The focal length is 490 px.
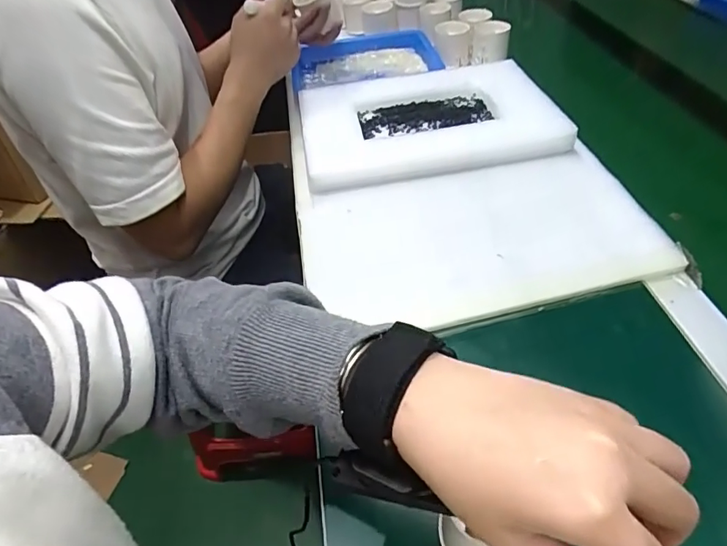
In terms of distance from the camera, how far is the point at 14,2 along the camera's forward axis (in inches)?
16.56

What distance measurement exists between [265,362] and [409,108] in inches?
18.86

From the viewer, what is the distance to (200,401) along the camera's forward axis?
29.2 centimetres

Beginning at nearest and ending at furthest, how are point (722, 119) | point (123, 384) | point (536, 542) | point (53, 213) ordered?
1. point (536, 542)
2. point (123, 384)
3. point (53, 213)
4. point (722, 119)

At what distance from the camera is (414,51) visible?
77.5cm

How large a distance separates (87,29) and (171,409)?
369 millimetres

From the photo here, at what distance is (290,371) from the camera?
250mm

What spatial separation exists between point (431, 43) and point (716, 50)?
1238 mm

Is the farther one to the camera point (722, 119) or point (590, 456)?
point (722, 119)

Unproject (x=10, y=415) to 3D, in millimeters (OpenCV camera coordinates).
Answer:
(-151, 61, 211)

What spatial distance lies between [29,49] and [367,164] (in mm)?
329

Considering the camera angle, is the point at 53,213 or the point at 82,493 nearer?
the point at 82,493

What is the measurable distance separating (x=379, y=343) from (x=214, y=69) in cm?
69.3

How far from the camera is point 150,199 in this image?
0.527 metres

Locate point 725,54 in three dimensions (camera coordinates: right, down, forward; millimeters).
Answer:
(1059, -638, 1445)

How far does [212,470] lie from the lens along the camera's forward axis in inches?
42.81

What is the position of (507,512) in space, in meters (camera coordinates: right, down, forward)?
(0.053, 0.089, 0.184)

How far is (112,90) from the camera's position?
0.478 metres

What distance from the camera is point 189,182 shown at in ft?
1.916

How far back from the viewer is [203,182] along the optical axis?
0.581 metres

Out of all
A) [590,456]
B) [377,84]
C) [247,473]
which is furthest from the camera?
[247,473]

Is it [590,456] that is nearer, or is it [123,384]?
[590,456]

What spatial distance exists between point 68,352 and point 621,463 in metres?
0.251
